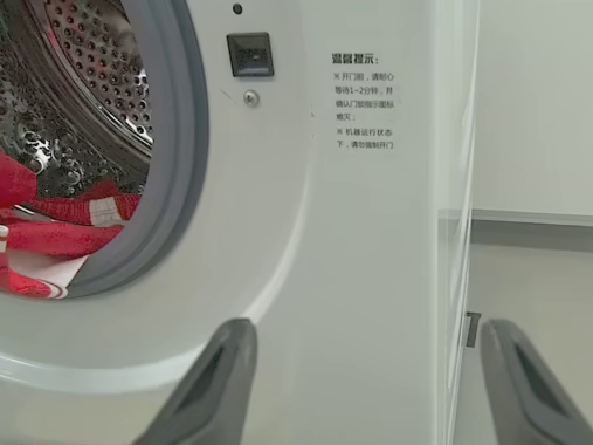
1. how far away is the spot at (x=539, y=138) from the camera in this shot
I need it in cm. Roughly is fine.
Approximately 80 centimeters.
2. I want to know how far the spot at (x=342, y=403) is from the camera. I need it in cm. Roughly is fine.
Approximately 35 centimeters.
3. In three-dimensional space, how far apart are the spot at (x=5, y=368) and the spot at (x=539, y=138)? I need it in cm. Roughly is fine.
Approximately 70 centimeters.
4. Can you see whether the spot at (x=577, y=48) or the spot at (x=8, y=326) is farther from the camera?
The spot at (x=577, y=48).
5. Can you estimate how far the spot at (x=8, y=326) is from the spot at (x=335, y=368)? I need it in cm. Roughly is fine.
Approximately 25 centimeters.
6. Work out which of the spot at (x=335, y=368) and the spot at (x=83, y=241) is closer to the camera.
The spot at (x=335, y=368).
